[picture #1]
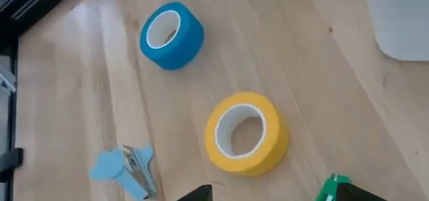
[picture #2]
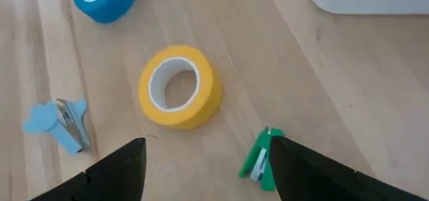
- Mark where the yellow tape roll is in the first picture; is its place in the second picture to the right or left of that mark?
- Left.
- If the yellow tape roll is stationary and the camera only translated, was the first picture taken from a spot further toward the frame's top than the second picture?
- Yes.
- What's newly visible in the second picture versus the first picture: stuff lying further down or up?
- Down.
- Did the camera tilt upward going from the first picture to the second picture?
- No.
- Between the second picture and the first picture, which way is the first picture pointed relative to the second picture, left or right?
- Left.
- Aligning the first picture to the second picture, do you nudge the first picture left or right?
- Left.
